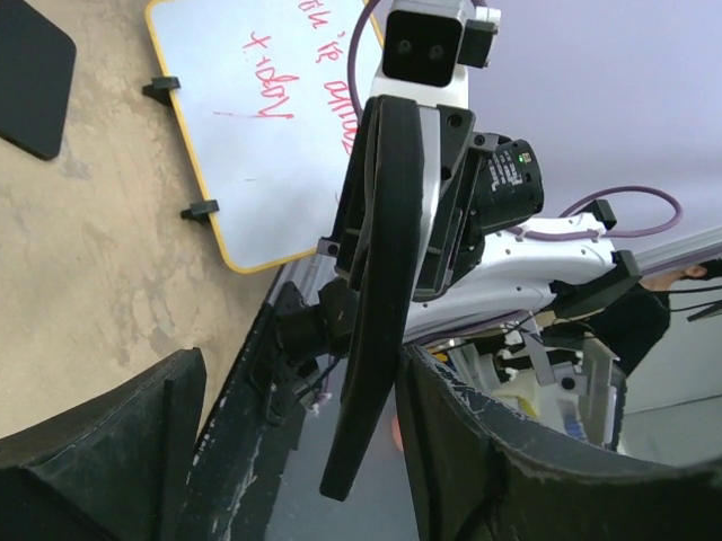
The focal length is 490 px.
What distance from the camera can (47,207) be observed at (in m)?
0.364

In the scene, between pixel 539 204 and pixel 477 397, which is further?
pixel 539 204

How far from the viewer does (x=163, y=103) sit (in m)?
0.560

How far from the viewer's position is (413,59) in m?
0.275

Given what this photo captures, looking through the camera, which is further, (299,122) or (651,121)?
(651,121)

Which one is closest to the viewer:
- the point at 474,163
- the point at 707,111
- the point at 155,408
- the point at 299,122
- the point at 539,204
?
the point at 155,408

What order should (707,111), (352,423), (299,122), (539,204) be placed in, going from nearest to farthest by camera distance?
(352,423) → (539,204) → (299,122) → (707,111)

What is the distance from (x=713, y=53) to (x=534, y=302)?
41.6cm

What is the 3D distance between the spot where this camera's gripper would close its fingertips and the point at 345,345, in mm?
411

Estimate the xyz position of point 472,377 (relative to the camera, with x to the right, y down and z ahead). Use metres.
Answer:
(0.341, 0.331, 1.527)

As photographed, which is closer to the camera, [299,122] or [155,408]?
[155,408]

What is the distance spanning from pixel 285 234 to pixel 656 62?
536mm

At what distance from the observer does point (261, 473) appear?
481 mm

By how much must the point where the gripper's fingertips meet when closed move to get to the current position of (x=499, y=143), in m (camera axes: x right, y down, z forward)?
(0.116, -0.116, 0.205)

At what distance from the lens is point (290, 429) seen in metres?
0.558

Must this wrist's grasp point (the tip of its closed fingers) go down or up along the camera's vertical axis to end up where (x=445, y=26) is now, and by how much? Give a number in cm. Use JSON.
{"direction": "up", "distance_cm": 15.5}

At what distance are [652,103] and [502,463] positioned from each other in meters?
0.767

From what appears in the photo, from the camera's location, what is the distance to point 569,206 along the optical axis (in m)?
0.778

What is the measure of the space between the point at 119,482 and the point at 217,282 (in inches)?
18.59

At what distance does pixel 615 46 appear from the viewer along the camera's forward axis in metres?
0.653

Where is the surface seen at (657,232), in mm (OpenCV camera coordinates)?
(426, -54, 728)

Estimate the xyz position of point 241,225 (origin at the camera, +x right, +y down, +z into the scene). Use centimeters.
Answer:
(-13.5, -5.0, 54.0)

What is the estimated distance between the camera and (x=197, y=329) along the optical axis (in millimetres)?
482

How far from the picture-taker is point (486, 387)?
1.539 m

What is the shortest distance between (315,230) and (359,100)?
0.536ft

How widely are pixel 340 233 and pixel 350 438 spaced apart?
17.2 cm

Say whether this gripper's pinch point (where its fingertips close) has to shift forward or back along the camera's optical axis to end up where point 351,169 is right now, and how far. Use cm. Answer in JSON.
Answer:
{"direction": "forward", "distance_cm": 13.6}
